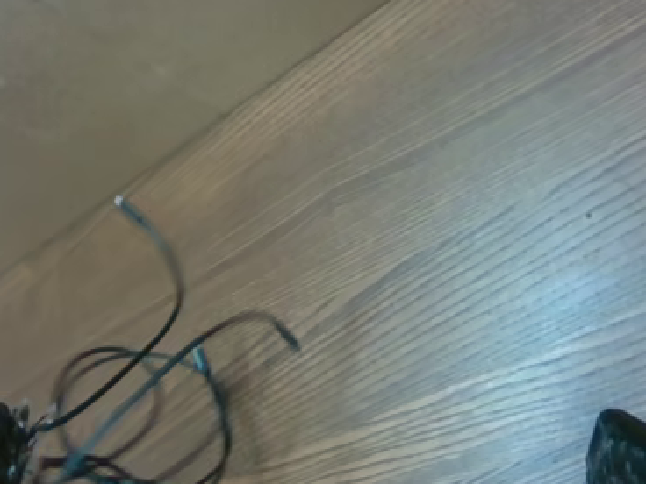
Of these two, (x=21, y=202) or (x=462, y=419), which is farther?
(x=21, y=202)

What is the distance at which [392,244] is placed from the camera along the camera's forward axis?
548 mm

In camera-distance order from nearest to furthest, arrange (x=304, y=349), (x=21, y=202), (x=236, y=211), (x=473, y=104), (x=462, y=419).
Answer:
(x=462, y=419), (x=473, y=104), (x=304, y=349), (x=236, y=211), (x=21, y=202)

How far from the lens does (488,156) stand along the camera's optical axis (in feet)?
1.696

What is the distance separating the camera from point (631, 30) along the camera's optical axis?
477 millimetres

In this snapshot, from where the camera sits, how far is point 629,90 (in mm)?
470

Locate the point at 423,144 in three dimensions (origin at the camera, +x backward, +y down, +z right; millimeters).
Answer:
(-548, -94, 97)

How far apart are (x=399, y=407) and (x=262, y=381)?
5.86 inches

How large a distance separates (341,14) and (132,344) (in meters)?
0.446

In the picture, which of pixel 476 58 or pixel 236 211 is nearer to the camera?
pixel 476 58

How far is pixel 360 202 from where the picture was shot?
57.0cm

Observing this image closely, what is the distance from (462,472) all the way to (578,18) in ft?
1.333

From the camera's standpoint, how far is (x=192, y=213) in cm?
66.9

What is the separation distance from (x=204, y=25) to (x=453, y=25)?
9.51 inches

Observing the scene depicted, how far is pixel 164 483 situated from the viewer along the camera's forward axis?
628 millimetres

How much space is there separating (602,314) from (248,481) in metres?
0.371

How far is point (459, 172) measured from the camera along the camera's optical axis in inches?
20.78

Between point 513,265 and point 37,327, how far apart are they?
0.621 metres

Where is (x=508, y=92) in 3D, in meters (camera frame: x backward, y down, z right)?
(-0.517, -0.137, 0.168)

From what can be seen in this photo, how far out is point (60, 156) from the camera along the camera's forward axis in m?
0.635

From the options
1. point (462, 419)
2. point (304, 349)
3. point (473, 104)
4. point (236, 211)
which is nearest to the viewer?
point (462, 419)

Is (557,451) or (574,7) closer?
(557,451)

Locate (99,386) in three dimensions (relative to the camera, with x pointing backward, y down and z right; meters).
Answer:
(-0.695, 0.176, -0.273)
